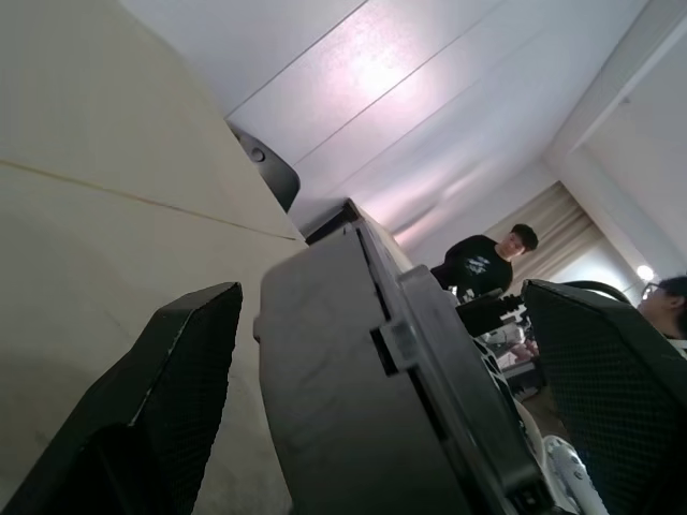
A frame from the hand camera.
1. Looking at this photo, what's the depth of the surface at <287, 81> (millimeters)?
roughly 846 mm
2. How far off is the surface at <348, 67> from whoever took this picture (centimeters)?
roughly 90.1 cm
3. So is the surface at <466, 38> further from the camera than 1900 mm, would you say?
no
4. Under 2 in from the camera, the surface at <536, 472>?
no
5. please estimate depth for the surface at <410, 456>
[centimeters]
roughly 6.7 cm
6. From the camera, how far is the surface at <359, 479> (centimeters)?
roughly 6.8 cm
